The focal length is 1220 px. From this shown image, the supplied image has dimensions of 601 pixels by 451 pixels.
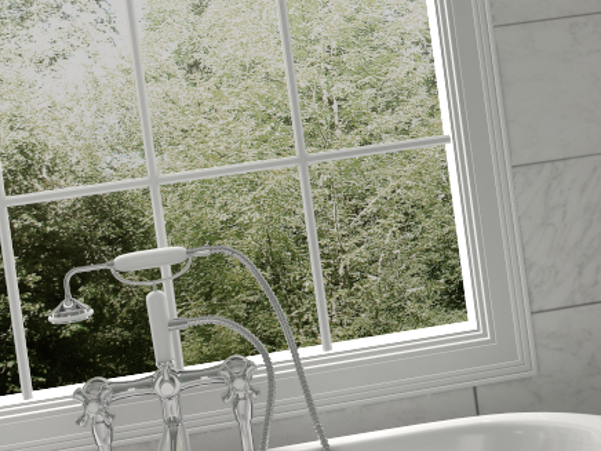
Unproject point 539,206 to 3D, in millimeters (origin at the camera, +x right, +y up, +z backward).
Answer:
(624, 50, -3175)

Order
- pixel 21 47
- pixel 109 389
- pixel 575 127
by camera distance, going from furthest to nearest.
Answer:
pixel 21 47 → pixel 575 127 → pixel 109 389

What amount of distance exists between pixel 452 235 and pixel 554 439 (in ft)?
18.3

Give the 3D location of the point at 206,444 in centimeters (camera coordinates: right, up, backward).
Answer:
(-24, -55, -317)

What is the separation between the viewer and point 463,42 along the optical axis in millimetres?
3106

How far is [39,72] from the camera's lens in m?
8.02

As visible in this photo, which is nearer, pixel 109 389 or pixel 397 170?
pixel 109 389

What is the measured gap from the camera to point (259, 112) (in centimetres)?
817

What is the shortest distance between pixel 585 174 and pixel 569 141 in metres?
0.10

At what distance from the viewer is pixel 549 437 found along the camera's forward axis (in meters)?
2.85

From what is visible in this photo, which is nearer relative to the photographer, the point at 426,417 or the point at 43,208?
the point at 426,417

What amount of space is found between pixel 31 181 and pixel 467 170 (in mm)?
5425

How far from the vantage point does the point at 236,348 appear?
8.34 metres

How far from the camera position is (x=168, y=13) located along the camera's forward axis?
8042mm

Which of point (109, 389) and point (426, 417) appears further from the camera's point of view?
point (426, 417)

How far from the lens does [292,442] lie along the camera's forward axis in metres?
3.19

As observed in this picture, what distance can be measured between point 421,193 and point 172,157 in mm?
1693

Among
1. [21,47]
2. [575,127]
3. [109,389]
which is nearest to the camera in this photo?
[109,389]

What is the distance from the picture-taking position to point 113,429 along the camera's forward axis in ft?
9.80

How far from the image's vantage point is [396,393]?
3.20m

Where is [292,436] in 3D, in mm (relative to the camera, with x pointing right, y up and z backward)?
(-17, -532, -3192)

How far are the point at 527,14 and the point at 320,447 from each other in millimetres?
1203

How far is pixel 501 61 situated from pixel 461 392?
86 centimetres
